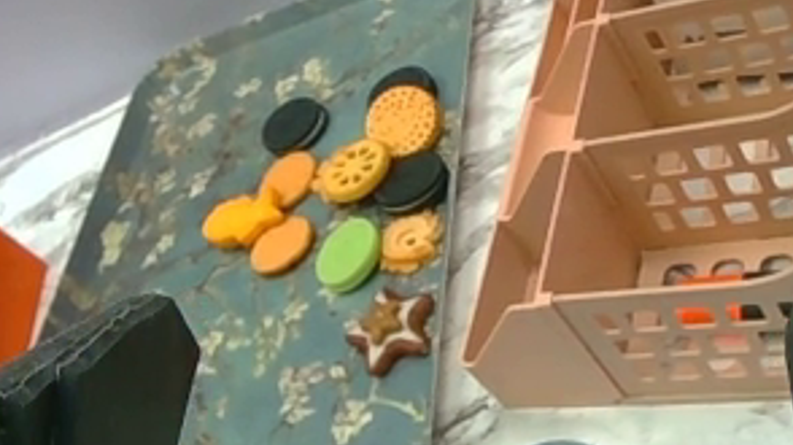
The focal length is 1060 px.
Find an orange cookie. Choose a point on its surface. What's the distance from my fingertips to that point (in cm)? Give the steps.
Where the fingertips would meet: pixel (476, 319), depth ≈ 14.9 cm
Orange cookie: pixel (279, 252), depth ≈ 63.7 cm
Ahead = object depth - fingertip depth = 63.7 - 14.9 = 48.8 cm
Right of the fingertips ≈ -13.8 cm
Down from the fingertips ≈ 2.4 cm
Straight-line distance = √(ahead² + right² + down²) = √(48.8² + (-13.8)² + 2.4²) = 50.8 cm
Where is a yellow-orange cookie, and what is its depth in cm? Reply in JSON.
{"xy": [405, 117], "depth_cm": 64.7}
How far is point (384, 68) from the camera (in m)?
0.723
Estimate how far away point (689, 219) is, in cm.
49.8
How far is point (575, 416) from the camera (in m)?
0.490
